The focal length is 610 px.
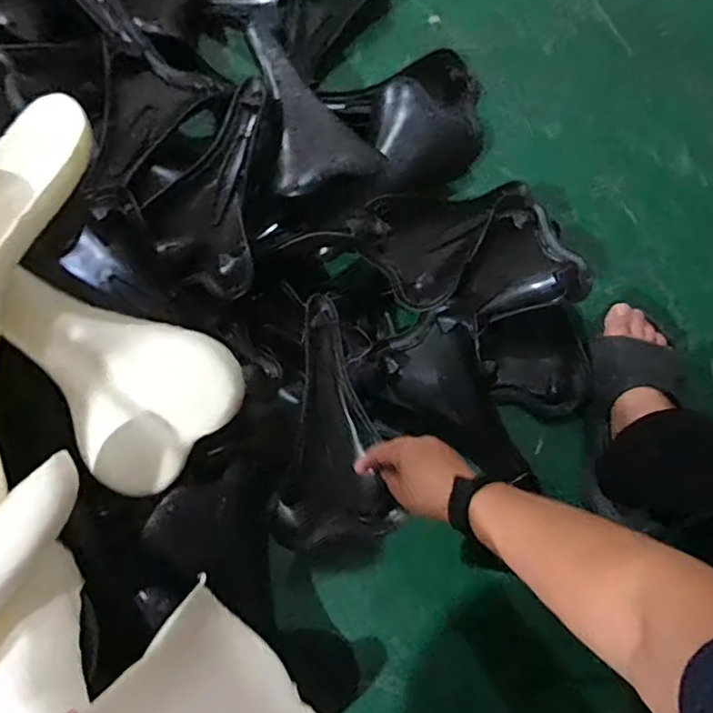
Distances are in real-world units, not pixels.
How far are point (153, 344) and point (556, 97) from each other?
0.65 m

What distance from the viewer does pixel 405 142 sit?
29.42 inches

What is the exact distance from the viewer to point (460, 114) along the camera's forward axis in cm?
84.7

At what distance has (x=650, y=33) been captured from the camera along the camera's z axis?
0.86m

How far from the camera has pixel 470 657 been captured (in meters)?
0.66

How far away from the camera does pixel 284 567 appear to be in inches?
26.10

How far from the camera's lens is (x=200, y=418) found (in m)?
0.56

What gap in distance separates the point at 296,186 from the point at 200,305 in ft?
0.56

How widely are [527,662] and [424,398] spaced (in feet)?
1.01

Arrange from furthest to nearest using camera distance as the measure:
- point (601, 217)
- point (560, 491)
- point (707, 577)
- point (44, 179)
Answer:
point (601, 217), point (560, 491), point (44, 179), point (707, 577)

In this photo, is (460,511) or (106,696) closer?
(106,696)

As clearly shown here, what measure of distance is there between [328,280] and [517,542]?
1.300 ft

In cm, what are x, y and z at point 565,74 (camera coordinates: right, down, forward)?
(29.5, -39.9, 85.3)

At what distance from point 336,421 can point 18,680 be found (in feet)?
1.10

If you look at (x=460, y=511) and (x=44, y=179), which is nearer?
(x=44, y=179)

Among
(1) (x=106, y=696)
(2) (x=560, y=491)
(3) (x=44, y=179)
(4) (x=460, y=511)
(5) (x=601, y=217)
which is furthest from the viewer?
(5) (x=601, y=217)

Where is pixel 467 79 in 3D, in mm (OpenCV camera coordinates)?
(156, -386, 846)

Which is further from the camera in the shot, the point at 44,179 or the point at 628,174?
the point at 628,174

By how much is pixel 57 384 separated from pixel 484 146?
62.1 centimetres

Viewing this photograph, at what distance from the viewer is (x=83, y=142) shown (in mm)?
449

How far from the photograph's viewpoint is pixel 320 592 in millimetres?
663

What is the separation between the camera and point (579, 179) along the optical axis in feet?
2.67

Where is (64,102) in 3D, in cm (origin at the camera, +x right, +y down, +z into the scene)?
(-20.5, -17.8, 43.3)
